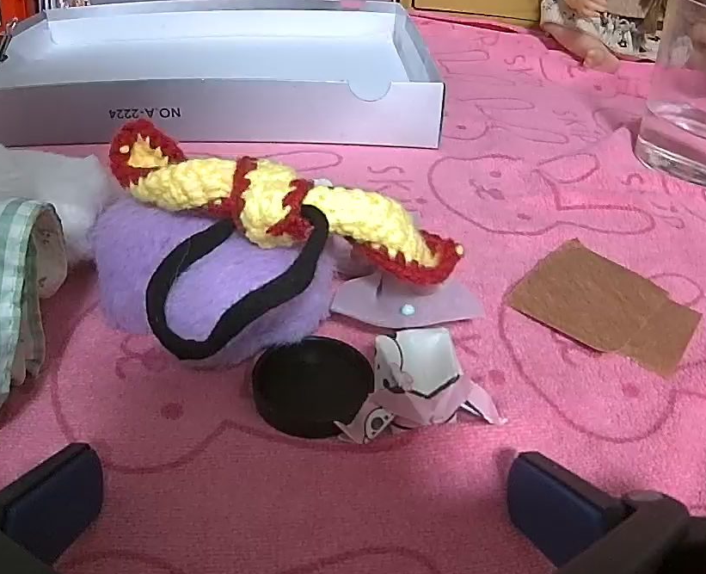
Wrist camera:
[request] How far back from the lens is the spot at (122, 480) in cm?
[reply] Roughly 15.3 cm.
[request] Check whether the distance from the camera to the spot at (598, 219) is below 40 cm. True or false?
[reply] true
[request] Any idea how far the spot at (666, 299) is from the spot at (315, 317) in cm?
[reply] Close to 14.5 cm.
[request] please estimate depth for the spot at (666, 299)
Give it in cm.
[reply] Looks like 23.4 cm.
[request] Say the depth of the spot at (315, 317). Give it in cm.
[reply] Approximately 18.4 cm.
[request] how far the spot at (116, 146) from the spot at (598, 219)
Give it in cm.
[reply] Best guess: 21.0 cm.
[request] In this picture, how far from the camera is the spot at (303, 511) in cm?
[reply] Approximately 15.1 cm.
